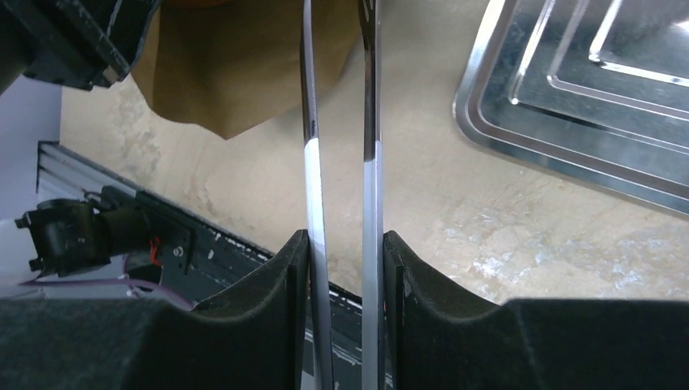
### gripper to the metal tray @ column 573, row 97: go left or go right?
right

### For the brown paper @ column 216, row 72, what's the left/right correction for the gripper? Report lengths in m.
0.146 left

### I need the approach-axis distance from the fingertips to the metal tray @ column 573, row 97. Report lengths in m. Just the number.
0.154

### Estimate depth: the brown paper. Report lengths in m. Just the number.
0.384

